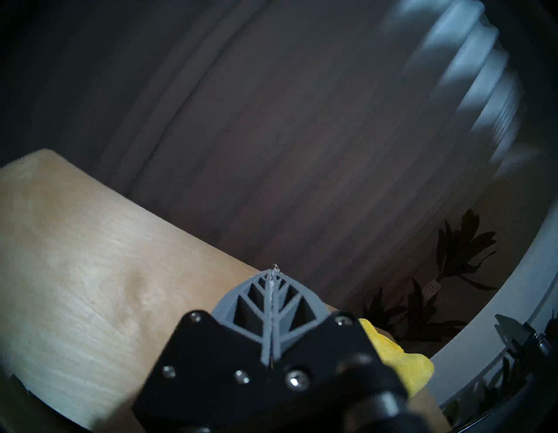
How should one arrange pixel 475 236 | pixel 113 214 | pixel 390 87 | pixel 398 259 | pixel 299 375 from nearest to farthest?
1. pixel 299 375
2. pixel 113 214
3. pixel 390 87
4. pixel 475 236
5. pixel 398 259

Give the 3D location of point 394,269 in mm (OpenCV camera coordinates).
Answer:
(843, 382, 1438)

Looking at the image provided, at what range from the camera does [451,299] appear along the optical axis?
44.77 inches

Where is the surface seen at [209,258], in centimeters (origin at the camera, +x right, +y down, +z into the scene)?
(-12.7, 8.4, 40.6)

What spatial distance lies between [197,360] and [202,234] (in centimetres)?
102.3

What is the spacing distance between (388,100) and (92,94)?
1276 millimetres

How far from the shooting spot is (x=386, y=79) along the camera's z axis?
90.1 cm

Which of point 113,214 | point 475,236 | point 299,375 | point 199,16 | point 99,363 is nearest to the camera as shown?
point 299,375

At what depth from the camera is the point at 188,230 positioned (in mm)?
999

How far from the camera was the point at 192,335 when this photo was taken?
0.07 metres

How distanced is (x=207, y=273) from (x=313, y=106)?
2.696 ft

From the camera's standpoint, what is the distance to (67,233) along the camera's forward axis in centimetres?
22.1

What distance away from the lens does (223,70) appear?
75.7 centimetres

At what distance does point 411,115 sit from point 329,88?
490 mm

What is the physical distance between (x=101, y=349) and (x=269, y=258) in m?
1.02

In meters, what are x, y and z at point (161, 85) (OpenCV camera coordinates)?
(-0.429, -0.488, 0.722)

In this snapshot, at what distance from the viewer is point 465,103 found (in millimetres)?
1050

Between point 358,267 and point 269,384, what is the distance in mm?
1424

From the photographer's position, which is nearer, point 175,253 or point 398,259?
point 175,253

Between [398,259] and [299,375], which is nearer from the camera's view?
[299,375]

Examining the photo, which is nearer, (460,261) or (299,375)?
(299,375)

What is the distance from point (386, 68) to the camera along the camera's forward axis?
0.88m

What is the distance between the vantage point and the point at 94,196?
1.003ft
